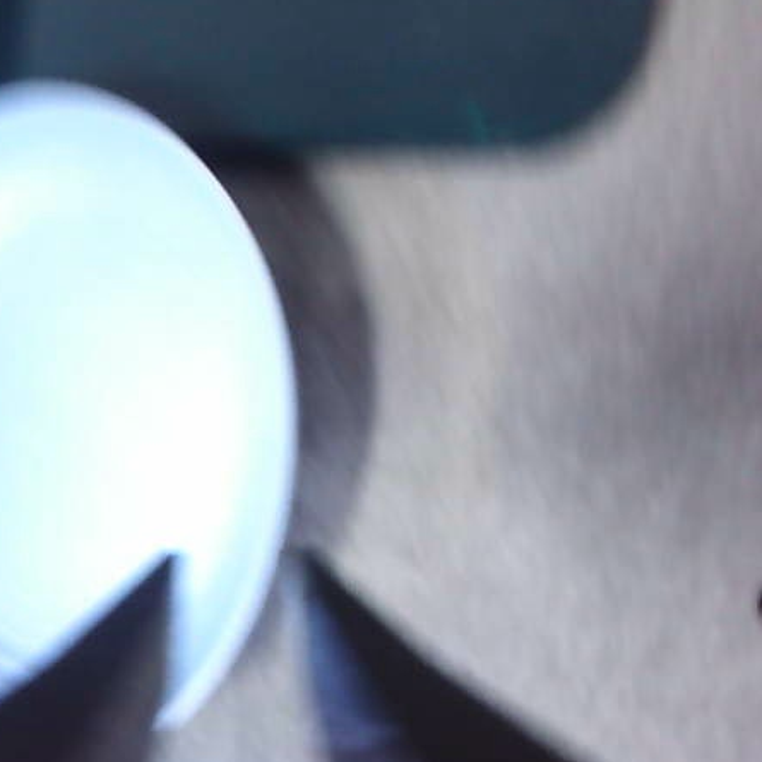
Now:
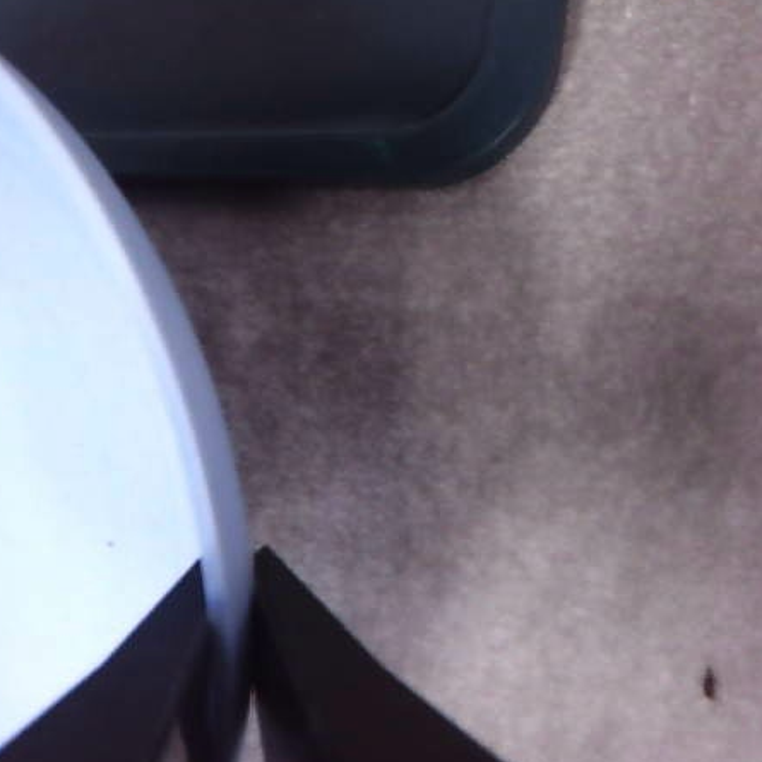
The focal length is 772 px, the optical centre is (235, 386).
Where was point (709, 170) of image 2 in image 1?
out of view
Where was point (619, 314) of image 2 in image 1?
[692, 276]
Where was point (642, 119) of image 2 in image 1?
[720, 106]
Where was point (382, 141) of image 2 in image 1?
[483, 119]
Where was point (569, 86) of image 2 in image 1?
[655, 77]
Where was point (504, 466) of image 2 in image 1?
[579, 411]
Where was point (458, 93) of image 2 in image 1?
[554, 79]
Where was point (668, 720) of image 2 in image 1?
[720, 638]
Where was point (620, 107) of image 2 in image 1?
[701, 96]
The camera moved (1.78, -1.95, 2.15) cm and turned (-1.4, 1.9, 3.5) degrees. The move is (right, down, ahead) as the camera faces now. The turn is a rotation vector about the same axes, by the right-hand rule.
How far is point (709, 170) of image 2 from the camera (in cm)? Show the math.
Match in image 1: out of view, so can't triangulate
Estimated depth ≈ 14.0 cm
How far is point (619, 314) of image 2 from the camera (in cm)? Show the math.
Match in image 1: (692, 276)
Lens distortion: small
Corrected for the turn = (692, 276) rotated by (1.4, -1.9, -3.5) degrees = (652, 232)
Shift in y = 232 - 314 = -82 px
Pixels from centre = 232 - 386 = -154 px
Depth = (focal length · move down - pixels from centre · move ahead) / shift = (772 · (-1.95) - (-154) · 2.15) / (-82) = (-1505.4 - (-331.1)) / (-82) = -1174.3 / (-82) = 14.3 cm
